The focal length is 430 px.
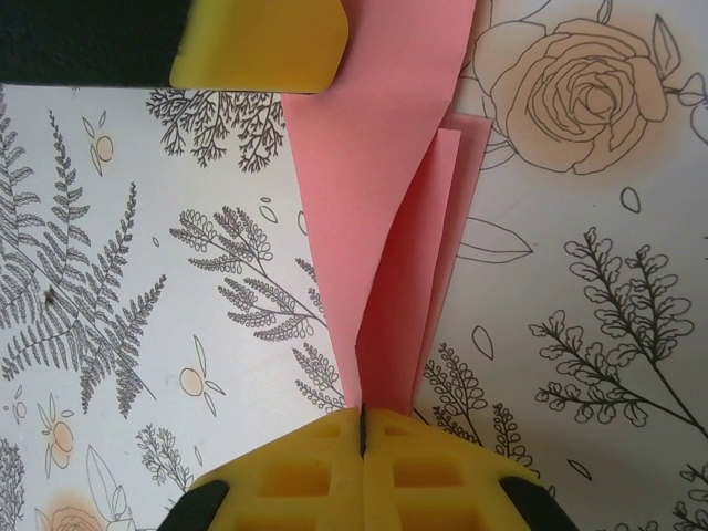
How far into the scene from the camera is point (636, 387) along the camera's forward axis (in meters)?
0.077

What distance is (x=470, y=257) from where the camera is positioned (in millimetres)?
87

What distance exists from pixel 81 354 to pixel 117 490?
46 mm

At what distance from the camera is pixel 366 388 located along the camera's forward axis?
0.316 feet

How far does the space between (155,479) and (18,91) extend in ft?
0.440

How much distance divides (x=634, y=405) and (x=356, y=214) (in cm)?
6.4

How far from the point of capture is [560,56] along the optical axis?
77mm

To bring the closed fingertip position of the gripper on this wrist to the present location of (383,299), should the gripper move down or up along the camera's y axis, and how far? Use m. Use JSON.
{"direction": "up", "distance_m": 0.028}

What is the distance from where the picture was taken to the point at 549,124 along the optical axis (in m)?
0.079

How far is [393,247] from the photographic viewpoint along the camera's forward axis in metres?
0.092

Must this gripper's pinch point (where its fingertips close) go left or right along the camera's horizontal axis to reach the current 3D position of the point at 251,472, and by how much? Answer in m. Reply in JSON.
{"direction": "left", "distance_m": 0.017}

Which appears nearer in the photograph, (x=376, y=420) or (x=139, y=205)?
(x=376, y=420)

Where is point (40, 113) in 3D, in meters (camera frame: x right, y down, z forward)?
(-0.103, -0.049, 0.138)

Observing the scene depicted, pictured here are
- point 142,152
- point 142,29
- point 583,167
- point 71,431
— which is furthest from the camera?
point 71,431

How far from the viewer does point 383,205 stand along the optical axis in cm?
9.1

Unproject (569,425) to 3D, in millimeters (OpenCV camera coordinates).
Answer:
(41, 31, 82)

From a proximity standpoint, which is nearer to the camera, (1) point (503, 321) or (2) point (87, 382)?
(1) point (503, 321)

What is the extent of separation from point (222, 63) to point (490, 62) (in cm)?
5.0

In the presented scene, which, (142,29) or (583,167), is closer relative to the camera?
(142,29)

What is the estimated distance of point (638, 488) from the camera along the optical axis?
78 millimetres

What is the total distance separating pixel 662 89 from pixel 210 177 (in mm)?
98

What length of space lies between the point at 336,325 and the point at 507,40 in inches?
2.67

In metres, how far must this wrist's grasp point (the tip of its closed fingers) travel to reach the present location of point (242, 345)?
0.039

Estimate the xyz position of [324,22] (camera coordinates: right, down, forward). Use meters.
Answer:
(-0.006, -0.044, 0.078)

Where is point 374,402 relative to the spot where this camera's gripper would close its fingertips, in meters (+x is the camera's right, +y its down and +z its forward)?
(0.003, -0.005, 0.003)

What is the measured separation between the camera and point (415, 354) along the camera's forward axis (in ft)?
0.303

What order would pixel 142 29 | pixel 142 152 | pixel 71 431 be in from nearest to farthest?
1. pixel 142 29
2. pixel 142 152
3. pixel 71 431
